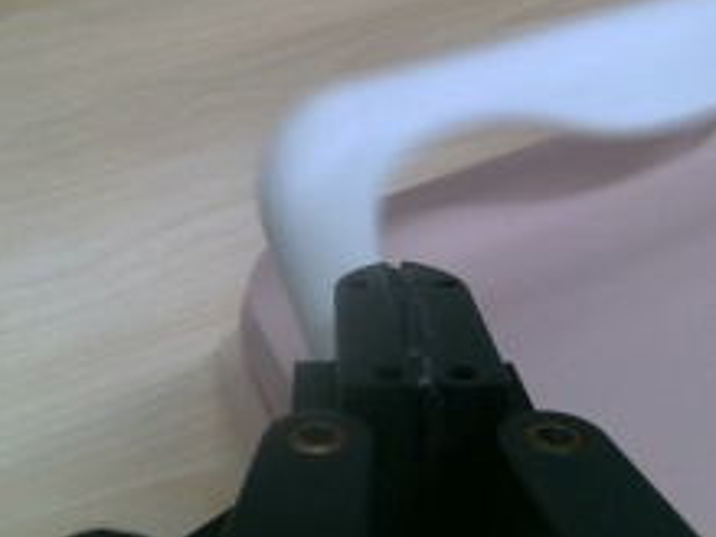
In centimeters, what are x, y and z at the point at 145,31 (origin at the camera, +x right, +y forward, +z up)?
(-10.2, 33.4, 11.3)

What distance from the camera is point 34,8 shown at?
0.320m

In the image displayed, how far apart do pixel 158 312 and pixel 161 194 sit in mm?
55

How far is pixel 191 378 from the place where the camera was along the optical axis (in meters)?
0.316

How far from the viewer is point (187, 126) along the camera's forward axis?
334 mm

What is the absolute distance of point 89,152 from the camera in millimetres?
318

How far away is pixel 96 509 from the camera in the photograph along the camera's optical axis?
11.61 inches

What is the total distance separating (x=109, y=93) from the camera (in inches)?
12.79

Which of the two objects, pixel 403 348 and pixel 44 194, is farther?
pixel 44 194

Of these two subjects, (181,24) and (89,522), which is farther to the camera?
(181,24)

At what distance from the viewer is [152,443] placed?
1.005 ft

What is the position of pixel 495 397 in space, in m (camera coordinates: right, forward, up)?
(0.016, 0.082, -0.015)

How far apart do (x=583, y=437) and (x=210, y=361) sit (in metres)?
0.262

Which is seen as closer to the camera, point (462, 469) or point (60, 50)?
point (462, 469)

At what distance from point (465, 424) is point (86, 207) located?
0.272 meters

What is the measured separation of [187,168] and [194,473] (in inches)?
5.47

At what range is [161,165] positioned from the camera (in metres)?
0.327
